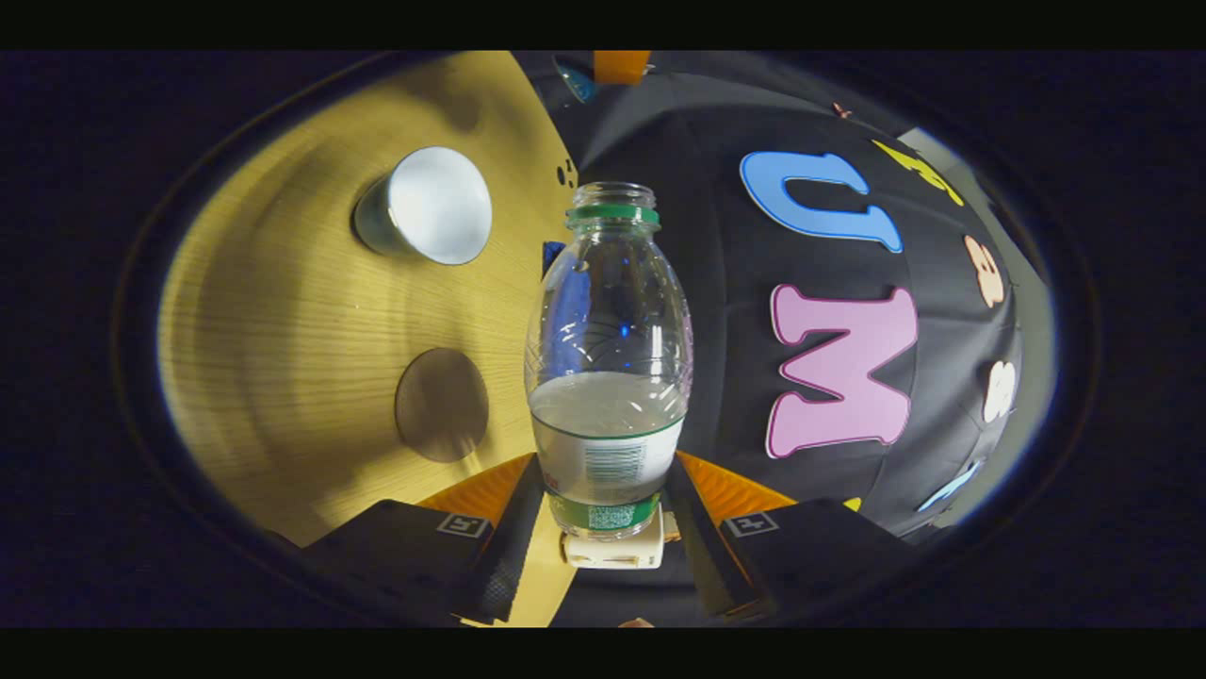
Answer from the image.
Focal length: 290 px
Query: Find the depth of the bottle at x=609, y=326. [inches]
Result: 3.5 in
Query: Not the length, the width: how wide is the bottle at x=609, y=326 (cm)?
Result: 6.1 cm
